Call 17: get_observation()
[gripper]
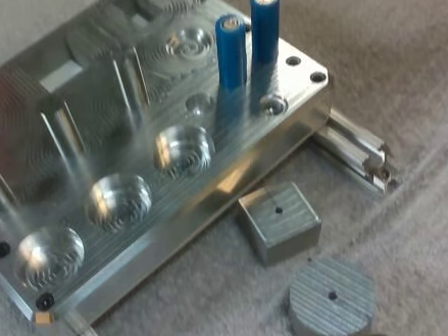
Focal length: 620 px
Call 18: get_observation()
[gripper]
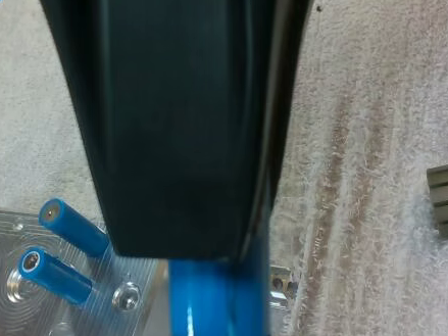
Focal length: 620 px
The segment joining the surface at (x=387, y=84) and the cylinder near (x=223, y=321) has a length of thirty-six centimetres.
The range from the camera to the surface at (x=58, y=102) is fifty-seven centimetres.
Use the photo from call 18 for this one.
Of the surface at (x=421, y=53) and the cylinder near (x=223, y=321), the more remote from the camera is the surface at (x=421, y=53).
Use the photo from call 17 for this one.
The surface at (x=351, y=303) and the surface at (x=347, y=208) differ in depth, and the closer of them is the surface at (x=351, y=303).
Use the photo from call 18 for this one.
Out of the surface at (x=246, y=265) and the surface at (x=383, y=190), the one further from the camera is the surface at (x=383, y=190).
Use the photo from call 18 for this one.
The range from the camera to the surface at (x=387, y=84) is forty-three centimetres.
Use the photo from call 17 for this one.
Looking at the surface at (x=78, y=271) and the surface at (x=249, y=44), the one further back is the surface at (x=249, y=44).
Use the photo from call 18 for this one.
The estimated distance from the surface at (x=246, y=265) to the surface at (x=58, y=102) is fifty-one centimetres.
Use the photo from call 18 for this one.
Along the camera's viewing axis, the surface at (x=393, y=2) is forty-six centimetres out.
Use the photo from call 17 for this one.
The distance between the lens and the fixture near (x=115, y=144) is forty centimetres.
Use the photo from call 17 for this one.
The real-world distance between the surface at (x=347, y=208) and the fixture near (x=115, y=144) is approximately sixteen centimetres.
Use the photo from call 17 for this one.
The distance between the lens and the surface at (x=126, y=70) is thirty-nine centimetres.
